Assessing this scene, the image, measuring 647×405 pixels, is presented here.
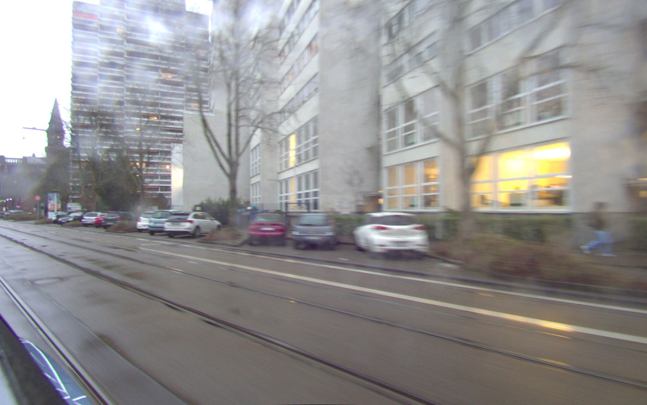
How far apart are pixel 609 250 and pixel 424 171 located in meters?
9.68

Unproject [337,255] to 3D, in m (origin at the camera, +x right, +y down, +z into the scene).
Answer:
(0.68, 1.86, 11.84)

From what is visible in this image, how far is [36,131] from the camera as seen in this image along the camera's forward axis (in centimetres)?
3114

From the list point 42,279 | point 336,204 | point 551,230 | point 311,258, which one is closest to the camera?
point 42,279

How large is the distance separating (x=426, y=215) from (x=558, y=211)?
20.5ft

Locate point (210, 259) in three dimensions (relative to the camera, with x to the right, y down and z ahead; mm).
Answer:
(-3477, 1828, 10845)

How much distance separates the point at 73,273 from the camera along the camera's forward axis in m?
8.07

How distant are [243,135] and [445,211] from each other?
27754 millimetres

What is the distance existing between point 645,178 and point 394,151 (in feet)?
40.4

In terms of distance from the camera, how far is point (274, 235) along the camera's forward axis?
14.3 m

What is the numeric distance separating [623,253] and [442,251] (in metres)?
5.75

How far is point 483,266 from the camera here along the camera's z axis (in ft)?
26.8

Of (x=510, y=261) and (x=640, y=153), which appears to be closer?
(x=510, y=261)

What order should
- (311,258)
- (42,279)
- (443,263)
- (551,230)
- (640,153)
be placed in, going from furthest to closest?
(640,153) → (551,230) → (311,258) → (443,263) → (42,279)

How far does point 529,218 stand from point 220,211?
2524 cm

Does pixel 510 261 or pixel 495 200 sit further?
pixel 495 200

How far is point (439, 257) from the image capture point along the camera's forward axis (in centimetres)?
1067

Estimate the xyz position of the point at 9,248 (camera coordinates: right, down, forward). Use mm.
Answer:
(-13313, 1954, 14474)

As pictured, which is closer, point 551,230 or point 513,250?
point 513,250

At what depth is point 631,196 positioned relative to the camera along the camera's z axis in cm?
1432

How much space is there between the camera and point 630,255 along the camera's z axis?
433 inches

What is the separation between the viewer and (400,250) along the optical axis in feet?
33.1

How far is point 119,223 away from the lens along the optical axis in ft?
91.8
